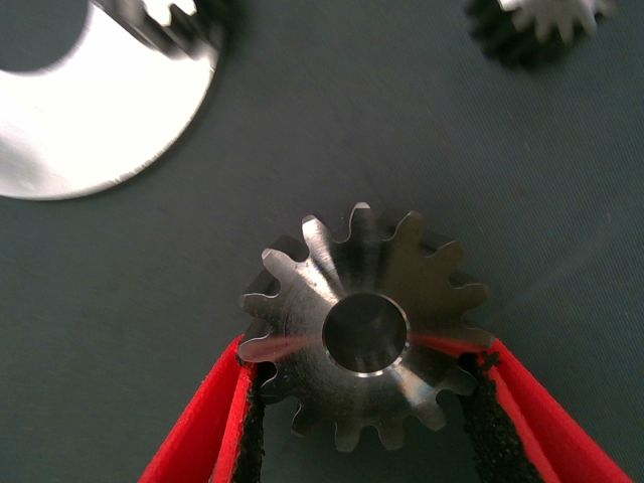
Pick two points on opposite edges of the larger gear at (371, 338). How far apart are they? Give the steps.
Actual size ≈ 4.8 cm
Edge pixels: (303, 221), (420, 421)
Size in pixels = sqrt((420 - 303)^2 + (421 - 221)^2) = 232 px
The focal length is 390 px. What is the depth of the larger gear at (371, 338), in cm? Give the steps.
Distance from the camera = focal length * actual size / size in pixels = 390 * 4.8 / 232 = 8.1 cm
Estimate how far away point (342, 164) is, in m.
0.146
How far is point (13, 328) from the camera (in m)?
0.149
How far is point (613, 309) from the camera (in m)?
0.156
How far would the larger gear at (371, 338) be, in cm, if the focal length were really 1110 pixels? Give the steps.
Distance from the camera = focal length * actual size / size in pixels = 1110 * 4.8 / 232 = 23.0 cm
